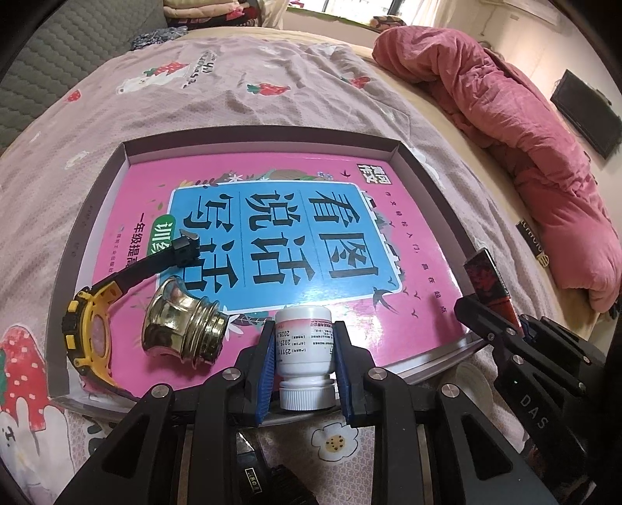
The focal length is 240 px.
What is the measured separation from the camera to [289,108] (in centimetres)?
28.6

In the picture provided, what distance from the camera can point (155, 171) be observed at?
18.0cm

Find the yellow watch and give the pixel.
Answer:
(87, 330)

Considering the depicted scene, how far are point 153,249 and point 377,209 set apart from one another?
185mm

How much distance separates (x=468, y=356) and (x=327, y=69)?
61.9cm

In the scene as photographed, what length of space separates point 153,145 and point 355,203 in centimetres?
20.2

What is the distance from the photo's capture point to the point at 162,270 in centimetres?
13.7

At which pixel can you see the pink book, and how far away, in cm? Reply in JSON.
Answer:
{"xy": [271, 233], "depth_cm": 16.8}

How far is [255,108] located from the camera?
0.268m

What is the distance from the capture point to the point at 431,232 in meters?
0.202

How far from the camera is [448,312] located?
161 mm

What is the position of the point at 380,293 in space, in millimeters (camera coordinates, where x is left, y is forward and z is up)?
(-51, 160, -19)

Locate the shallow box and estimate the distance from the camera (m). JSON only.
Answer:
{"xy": [128, 150], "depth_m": 0.166}

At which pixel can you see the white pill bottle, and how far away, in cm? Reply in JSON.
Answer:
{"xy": [303, 352], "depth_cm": 9.5}

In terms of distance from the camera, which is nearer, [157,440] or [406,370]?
[157,440]

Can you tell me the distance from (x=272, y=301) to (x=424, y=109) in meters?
0.657

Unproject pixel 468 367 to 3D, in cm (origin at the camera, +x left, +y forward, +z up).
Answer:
(-13.0, 14.9, -8.2)

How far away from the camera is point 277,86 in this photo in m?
0.320

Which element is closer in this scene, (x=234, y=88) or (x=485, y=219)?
(x=485, y=219)

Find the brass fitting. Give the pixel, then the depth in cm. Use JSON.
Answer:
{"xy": [182, 326], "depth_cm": 9.0}

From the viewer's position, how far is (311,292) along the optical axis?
0.150 metres
